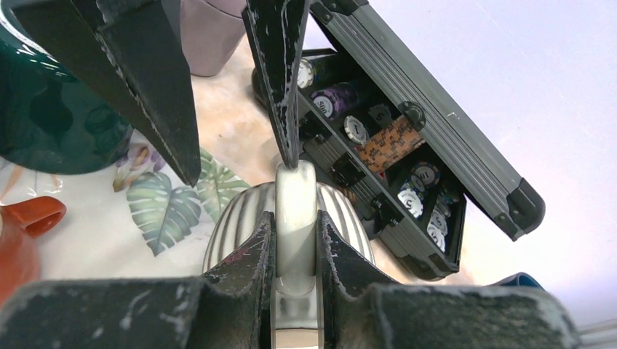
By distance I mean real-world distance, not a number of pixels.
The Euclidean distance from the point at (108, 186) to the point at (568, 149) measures 61 cm.
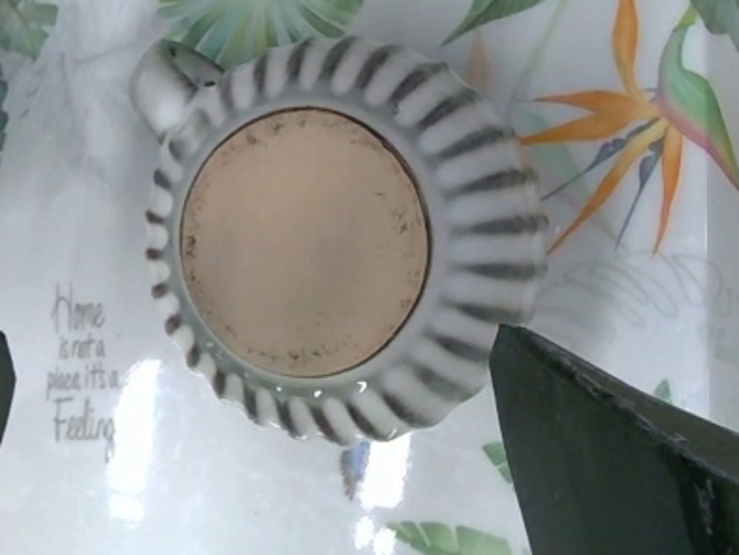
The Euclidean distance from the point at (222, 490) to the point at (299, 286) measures 12 cm.
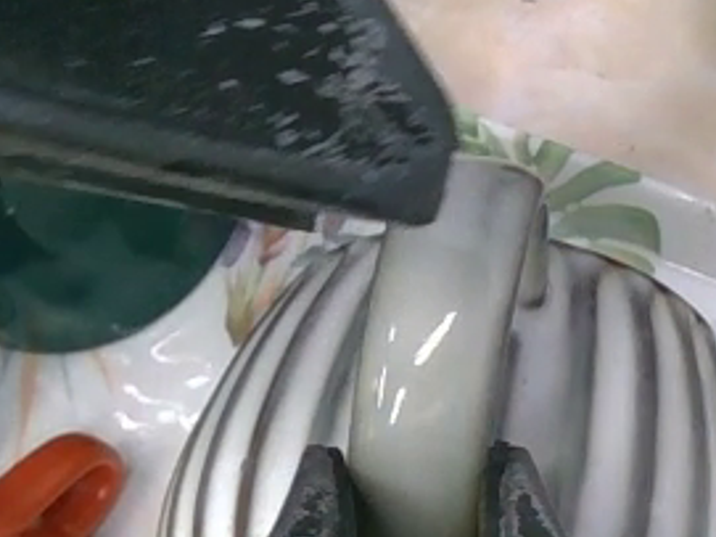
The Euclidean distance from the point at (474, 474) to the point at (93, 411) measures 17 cm.
